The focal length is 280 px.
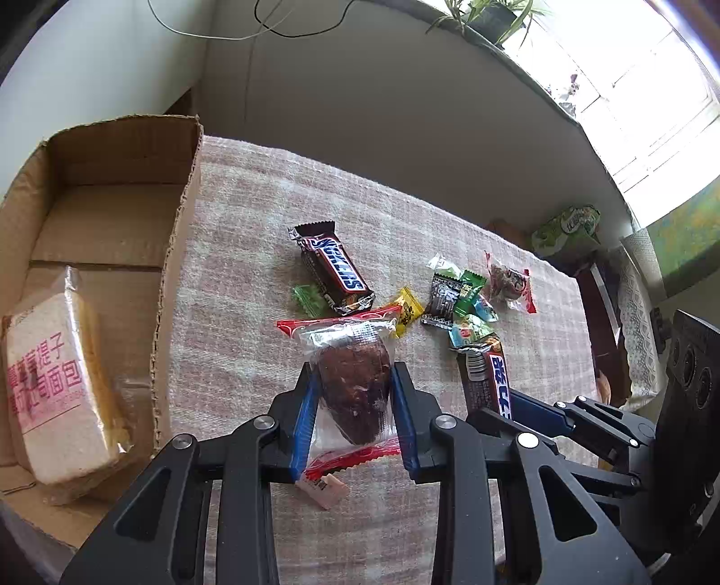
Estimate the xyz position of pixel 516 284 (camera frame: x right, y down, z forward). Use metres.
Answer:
(0.176, -0.016, 0.264)

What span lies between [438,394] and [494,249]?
0.210 m

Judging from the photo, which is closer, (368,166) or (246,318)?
(246,318)

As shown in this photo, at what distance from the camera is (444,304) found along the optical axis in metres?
0.230

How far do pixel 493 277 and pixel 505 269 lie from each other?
0.017 metres

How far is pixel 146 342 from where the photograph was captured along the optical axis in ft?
0.441

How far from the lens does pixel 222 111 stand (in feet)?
1.604

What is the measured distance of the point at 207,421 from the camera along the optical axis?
13.9 cm

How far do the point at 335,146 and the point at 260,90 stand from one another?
237mm

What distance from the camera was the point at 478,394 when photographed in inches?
5.34

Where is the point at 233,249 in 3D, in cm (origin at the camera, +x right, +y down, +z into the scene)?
(-8.7, -3.5, 18.5)

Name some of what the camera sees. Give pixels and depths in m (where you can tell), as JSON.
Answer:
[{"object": "wrapped bread slice", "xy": [54, 383]}, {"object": "brown cake", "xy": [353, 387], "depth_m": 0.101}, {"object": "pink checked tablecloth", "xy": [234, 279], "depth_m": 0.179}, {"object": "open cardboard box", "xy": [113, 216]}]

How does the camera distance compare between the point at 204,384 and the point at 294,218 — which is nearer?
the point at 204,384

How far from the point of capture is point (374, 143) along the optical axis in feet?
1.965

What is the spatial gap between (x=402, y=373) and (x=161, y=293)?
107mm

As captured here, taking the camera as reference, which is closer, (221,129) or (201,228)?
(201,228)

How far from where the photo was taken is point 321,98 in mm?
484

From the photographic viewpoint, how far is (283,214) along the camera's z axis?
0.212 m
